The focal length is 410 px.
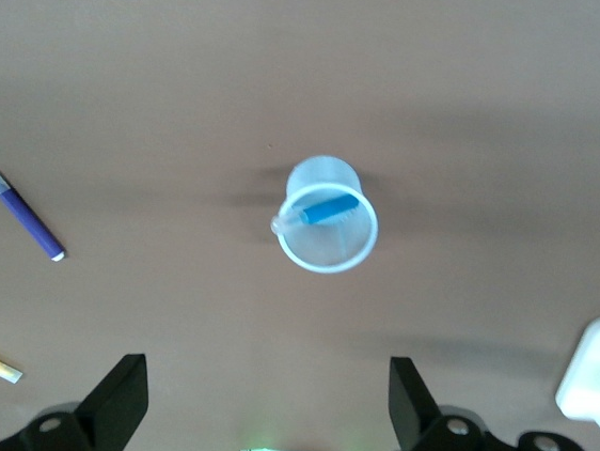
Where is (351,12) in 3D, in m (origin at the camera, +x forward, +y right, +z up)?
(0.381, 0.048, 0.200)

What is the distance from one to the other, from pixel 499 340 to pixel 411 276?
0.525ft

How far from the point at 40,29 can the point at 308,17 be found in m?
0.26

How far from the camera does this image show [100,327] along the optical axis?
55.4 cm

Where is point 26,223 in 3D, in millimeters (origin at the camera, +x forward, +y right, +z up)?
(474, -317, 2)

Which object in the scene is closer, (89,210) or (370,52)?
(370,52)

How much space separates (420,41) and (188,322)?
1.411 ft

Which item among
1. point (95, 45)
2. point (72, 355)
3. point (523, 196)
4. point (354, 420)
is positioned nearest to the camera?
point (95, 45)

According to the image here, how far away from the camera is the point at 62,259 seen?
0.51 metres

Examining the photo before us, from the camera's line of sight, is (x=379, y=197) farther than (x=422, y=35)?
Yes

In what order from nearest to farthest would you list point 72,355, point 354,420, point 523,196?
point 523,196, point 72,355, point 354,420

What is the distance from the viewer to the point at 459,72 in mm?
401

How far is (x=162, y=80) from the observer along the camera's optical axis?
413mm

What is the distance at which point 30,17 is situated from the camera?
0.39m

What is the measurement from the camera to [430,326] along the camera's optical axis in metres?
0.54

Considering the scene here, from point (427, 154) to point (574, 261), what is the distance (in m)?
0.23

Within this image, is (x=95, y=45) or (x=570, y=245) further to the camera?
(x=570, y=245)

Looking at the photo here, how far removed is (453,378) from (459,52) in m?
0.43

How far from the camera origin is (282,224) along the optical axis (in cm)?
37.1

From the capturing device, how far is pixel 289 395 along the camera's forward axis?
23.61 inches

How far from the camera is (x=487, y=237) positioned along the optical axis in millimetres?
481

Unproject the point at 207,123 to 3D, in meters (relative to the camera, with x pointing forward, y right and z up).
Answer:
(0.430, -0.097, 0.107)

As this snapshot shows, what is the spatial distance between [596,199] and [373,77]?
288 mm
